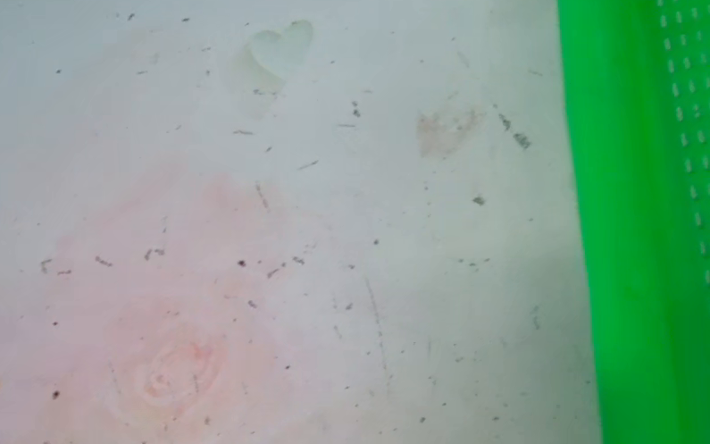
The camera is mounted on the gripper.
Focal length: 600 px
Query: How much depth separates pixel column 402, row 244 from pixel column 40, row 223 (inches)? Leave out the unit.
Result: 2.9
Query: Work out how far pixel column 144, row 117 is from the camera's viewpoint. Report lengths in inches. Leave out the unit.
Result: 13.6
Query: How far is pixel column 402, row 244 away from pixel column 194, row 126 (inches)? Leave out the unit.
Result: 5.0
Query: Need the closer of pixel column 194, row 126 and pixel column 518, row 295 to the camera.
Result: pixel column 518, row 295
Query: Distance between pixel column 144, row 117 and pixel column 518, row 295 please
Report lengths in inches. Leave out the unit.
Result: 8.3
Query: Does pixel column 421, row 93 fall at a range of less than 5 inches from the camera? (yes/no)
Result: no
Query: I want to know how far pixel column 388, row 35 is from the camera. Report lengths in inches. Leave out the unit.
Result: 12.5
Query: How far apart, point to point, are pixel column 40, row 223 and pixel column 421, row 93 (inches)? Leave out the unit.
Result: 7.6
